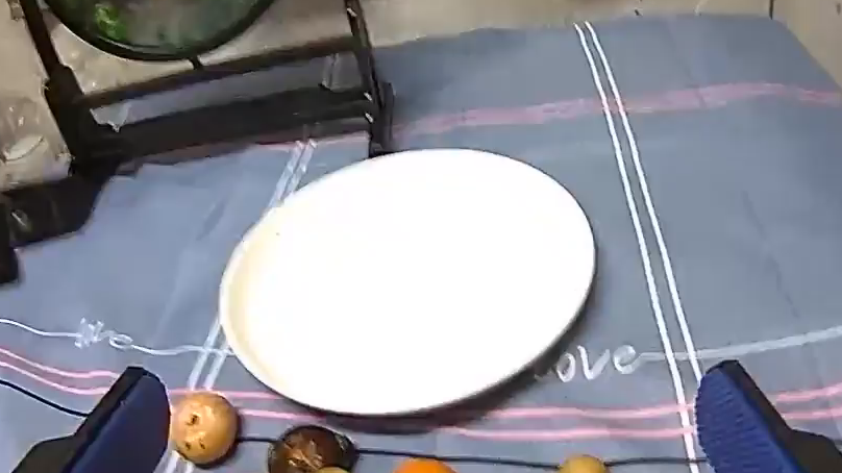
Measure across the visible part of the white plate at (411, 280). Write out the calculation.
Physical size ≈ 25.3 cm
Edges: (230, 347), (585, 218)
Size in pixels = √((585 - 230)² + (347 - 218)²) = 378 px
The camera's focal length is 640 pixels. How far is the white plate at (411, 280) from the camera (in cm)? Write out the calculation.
Distance from the camera = focal length · physical size / size in pixels = 640 · 25.3 / 378 = 42.8 cm
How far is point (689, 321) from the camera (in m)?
0.367
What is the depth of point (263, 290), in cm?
45.5
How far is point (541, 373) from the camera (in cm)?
36.7
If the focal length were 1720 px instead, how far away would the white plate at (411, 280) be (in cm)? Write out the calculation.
Distance from the camera = focal length · physical size / size in pixels = 1720 · 25.3 / 378 = 115.1 cm
